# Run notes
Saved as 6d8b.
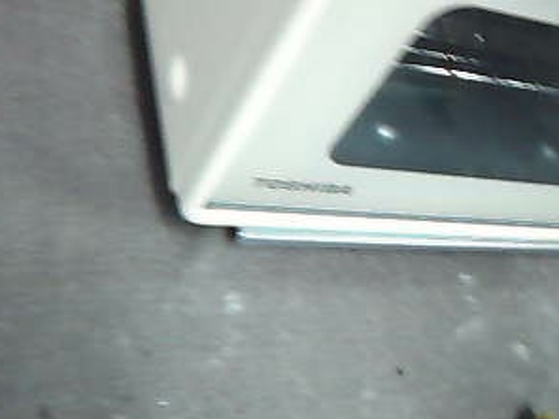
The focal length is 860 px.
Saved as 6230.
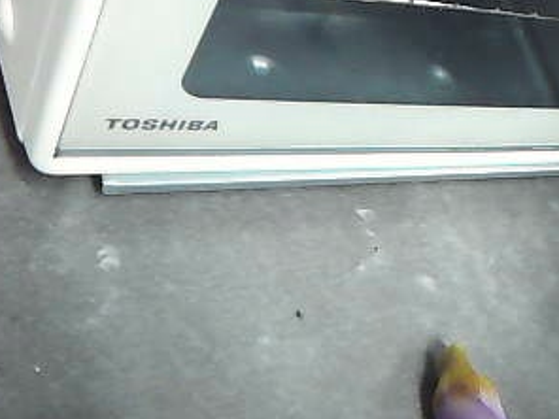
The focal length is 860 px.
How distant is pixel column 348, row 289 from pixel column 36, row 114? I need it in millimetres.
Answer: approx. 151 mm
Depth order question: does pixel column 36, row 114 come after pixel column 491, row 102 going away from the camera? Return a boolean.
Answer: false
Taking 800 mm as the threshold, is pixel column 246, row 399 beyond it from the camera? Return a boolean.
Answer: false
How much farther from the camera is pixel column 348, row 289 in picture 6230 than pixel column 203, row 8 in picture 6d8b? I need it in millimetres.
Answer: 66 mm
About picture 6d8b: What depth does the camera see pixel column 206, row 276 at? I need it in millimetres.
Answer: approx. 367 mm
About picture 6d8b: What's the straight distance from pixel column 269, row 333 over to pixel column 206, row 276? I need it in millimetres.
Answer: approx. 35 mm
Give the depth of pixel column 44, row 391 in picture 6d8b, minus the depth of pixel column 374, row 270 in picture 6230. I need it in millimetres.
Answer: -83 mm
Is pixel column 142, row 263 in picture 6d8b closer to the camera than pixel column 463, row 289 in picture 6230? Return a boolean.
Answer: true
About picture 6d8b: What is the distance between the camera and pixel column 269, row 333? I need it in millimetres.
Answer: approx. 363 mm
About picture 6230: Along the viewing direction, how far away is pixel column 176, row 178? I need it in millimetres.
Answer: approx. 359 mm
